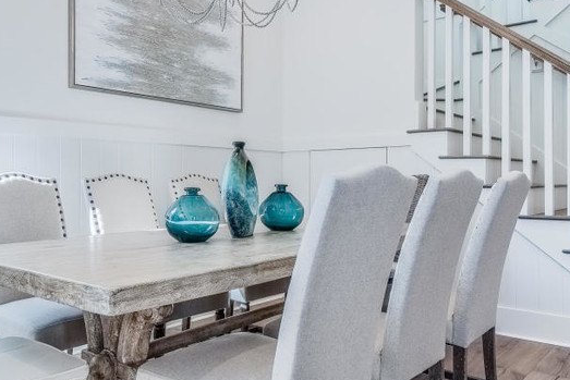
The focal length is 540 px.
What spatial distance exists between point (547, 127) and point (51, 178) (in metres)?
2.79

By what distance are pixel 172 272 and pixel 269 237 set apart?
846mm

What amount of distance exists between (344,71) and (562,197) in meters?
1.82

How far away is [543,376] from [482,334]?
741 millimetres

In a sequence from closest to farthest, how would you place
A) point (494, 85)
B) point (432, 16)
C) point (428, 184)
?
1. point (428, 184)
2. point (432, 16)
3. point (494, 85)

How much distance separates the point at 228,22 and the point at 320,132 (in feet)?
3.70

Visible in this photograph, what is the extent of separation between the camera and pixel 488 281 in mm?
2095

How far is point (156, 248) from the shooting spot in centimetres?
173

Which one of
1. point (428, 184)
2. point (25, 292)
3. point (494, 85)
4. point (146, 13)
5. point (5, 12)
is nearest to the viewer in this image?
point (25, 292)

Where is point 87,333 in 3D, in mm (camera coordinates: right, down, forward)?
(-619, 450, 1653)

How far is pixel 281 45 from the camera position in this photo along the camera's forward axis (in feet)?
14.8

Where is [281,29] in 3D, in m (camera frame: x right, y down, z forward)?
(-0.04, -1.34, 4.48)

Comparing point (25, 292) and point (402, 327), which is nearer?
point (25, 292)

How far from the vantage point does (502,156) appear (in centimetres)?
341

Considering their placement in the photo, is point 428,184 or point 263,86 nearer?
point 428,184

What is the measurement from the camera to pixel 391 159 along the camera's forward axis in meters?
3.91

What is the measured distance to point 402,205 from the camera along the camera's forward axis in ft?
4.25

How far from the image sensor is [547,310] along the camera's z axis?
3.29 m

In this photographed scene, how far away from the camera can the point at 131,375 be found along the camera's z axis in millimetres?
1495

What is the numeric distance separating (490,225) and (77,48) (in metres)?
2.26

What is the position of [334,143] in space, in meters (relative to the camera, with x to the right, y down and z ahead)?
(0.37, -0.36, 4.20)

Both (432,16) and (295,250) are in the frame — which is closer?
(295,250)

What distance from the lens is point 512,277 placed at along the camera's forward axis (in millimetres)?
3411
